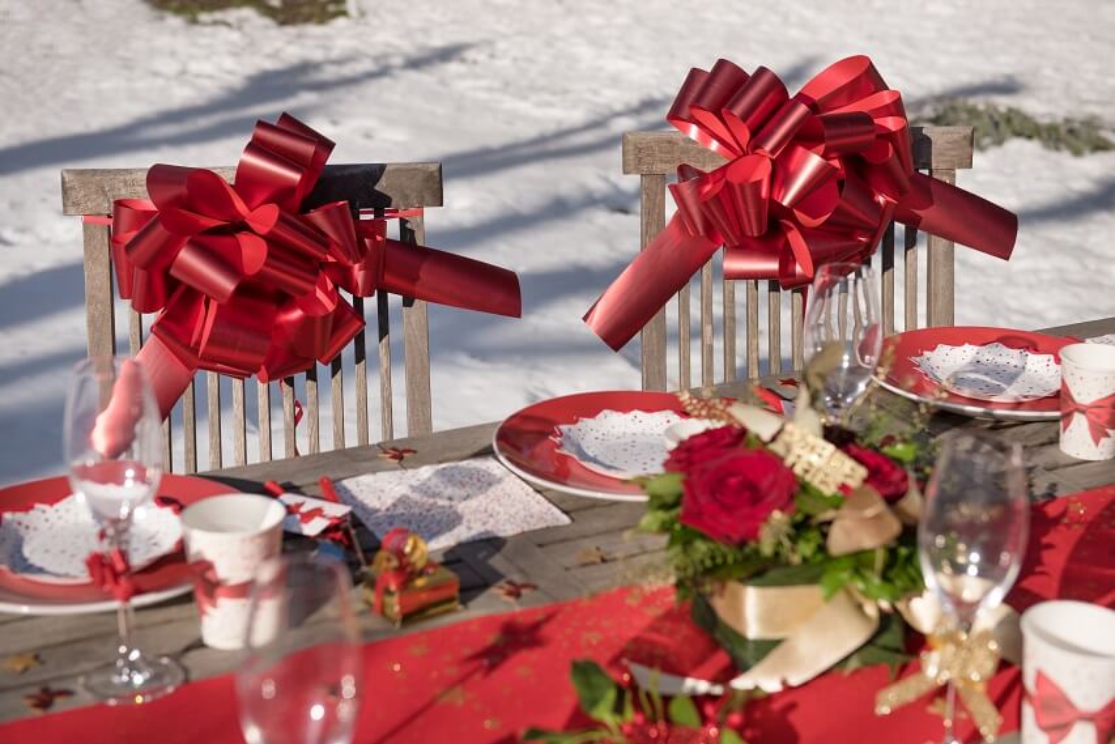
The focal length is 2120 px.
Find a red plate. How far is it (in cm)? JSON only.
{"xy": [557, 466], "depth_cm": 185.9}
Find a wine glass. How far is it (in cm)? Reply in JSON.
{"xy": [115, 498], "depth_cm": 155.3}
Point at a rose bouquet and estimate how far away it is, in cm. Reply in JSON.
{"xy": [791, 540], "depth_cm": 150.5}
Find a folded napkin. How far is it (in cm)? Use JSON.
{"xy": [449, 502], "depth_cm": 181.3}
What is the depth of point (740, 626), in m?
1.516
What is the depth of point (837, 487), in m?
1.514
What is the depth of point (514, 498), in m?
1.816
